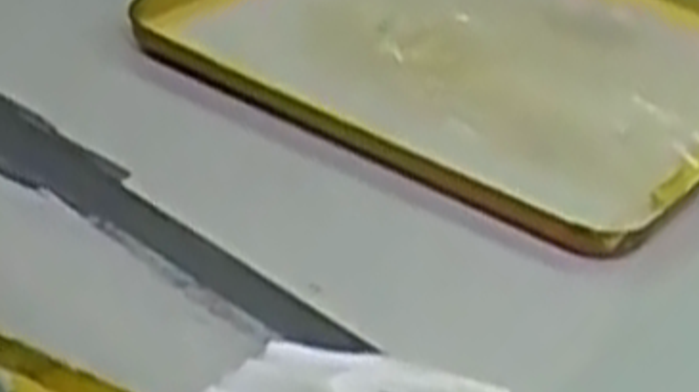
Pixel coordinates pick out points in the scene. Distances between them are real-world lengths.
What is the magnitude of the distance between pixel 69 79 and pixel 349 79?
0.219m

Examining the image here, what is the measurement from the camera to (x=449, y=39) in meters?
0.663

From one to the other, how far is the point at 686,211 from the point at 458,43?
14.7 centimetres

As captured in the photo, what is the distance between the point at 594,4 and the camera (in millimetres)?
689

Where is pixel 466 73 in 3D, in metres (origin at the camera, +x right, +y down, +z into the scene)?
(0.049, -0.052, 0.644)

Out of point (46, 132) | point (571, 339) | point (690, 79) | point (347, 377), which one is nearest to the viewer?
point (347, 377)

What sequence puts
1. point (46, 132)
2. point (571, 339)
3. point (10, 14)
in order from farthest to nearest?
point (10, 14) → point (46, 132) → point (571, 339)

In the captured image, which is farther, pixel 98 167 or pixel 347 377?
pixel 98 167

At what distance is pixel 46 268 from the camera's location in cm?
55.8

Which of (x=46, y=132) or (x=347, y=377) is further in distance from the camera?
(x=46, y=132)

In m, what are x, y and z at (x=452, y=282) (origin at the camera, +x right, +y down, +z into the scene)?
(0.036, 0.030, 0.538)

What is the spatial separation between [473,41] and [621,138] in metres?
0.090

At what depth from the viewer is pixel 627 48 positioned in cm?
66.3

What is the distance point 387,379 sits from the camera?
0.471 metres

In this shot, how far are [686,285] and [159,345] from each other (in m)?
0.187

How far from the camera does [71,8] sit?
757mm

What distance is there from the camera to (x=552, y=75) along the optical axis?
64.4 cm

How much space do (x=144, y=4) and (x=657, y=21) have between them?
0.747 feet

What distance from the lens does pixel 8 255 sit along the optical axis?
579 mm

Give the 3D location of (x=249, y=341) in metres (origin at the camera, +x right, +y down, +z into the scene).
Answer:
(-0.032, 0.047, 0.487)

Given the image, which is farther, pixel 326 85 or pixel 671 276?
pixel 326 85

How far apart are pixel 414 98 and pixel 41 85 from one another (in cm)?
23.8

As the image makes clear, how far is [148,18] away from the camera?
2.122 ft
